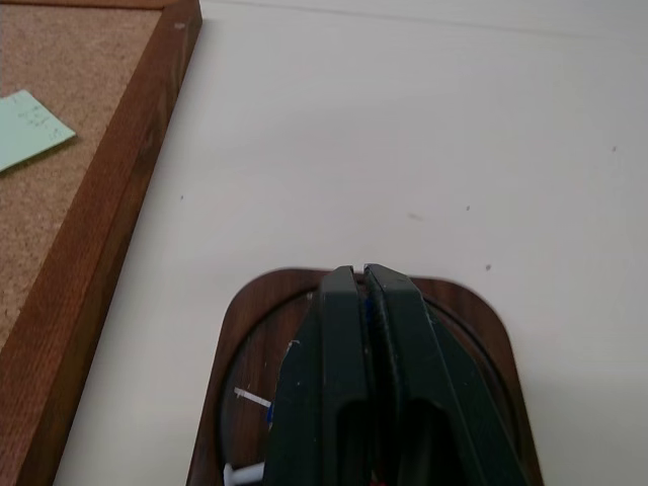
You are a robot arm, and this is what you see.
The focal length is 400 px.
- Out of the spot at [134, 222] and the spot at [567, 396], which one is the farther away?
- The spot at [134, 222].
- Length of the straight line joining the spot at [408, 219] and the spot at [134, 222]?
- Approx. 111 mm.
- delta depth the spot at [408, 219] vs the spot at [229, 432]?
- Approx. 59 mm.
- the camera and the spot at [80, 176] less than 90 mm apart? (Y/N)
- N.
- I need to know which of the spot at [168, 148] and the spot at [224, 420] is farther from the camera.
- The spot at [168, 148].
